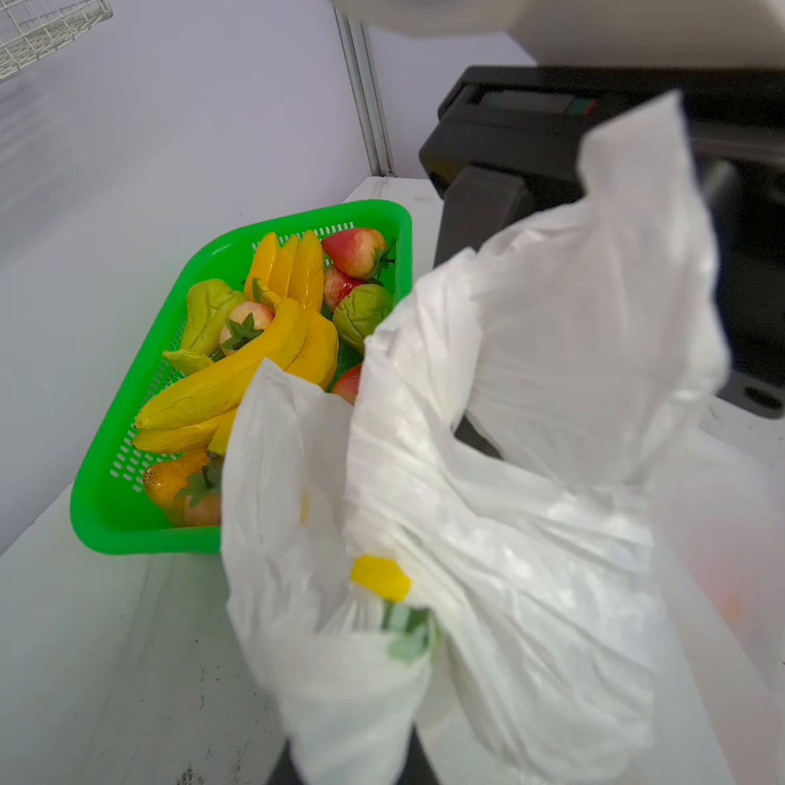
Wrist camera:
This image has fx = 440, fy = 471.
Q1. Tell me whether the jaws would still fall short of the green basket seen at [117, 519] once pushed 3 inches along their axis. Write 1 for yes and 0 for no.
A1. 1

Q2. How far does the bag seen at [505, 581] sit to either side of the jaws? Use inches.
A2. 1.1 inches to the right

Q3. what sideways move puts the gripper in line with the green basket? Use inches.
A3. 7.0 inches to the left

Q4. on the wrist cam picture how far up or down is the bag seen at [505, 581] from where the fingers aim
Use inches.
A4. 0.9 inches up

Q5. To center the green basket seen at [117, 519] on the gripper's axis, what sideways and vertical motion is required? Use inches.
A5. 7.0 inches to the left and 5.8 inches down

